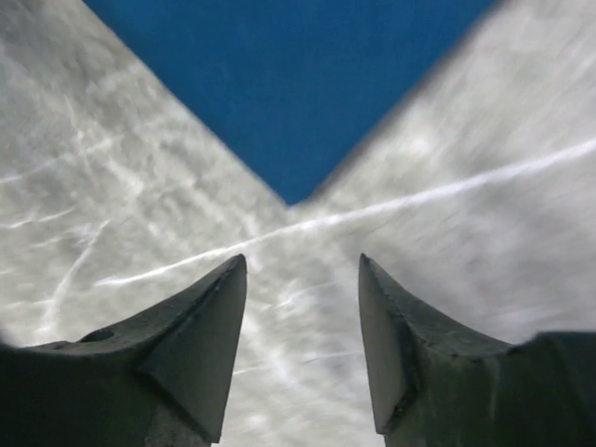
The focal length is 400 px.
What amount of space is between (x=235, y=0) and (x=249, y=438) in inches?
9.90

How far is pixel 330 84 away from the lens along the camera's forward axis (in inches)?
6.78

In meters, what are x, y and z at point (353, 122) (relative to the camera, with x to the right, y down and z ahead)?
(0.025, -0.046, 0.177)

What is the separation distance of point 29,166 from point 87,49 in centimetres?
8.6

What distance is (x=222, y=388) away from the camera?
0.384ft

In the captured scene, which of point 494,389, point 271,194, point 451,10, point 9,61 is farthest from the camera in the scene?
point 9,61

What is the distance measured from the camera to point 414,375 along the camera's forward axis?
0.213 feet

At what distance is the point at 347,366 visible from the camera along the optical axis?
0.714 ft

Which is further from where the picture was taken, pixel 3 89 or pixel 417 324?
pixel 3 89

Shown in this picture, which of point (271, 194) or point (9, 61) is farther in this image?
point (9, 61)

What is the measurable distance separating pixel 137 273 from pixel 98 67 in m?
0.12

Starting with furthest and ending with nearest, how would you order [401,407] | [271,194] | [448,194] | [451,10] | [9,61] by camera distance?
[9,61] > [271,194] > [448,194] > [451,10] > [401,407]

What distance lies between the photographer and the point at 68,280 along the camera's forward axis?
26.4 cm

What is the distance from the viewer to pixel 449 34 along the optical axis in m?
0.15

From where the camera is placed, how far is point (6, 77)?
0.23 meters

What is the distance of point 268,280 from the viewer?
0.22 m

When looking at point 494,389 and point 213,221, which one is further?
point 213,221

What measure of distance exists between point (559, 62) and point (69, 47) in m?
0.23

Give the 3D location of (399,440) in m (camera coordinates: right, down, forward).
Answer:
(0.020, 0.043, 0.077)

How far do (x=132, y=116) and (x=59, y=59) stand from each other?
0.171ft

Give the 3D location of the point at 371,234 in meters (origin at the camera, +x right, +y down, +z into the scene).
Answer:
(0.036, 0.005, 0.191)

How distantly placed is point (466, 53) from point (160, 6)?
138 mm

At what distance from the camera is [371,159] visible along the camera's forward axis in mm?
181
